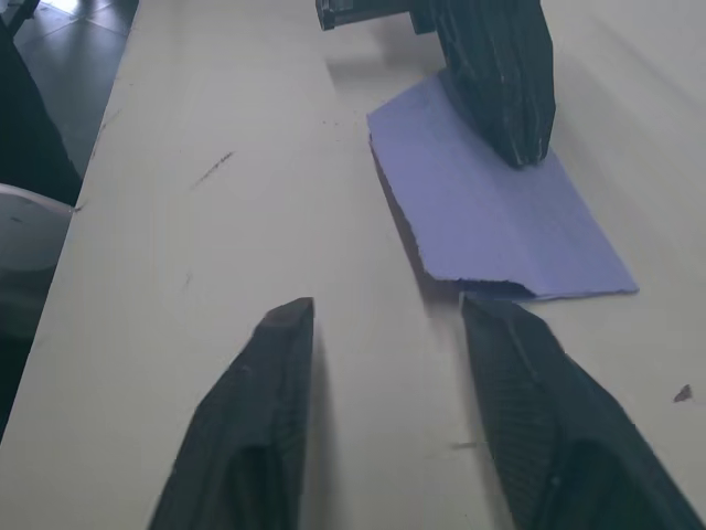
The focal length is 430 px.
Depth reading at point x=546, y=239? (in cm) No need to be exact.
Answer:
Approx. 13 cm
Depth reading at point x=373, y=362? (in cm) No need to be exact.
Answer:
Approx. 11 cm
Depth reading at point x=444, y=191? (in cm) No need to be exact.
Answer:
Approx. 13 cm
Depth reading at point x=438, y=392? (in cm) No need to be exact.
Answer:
Approx. 10 cm
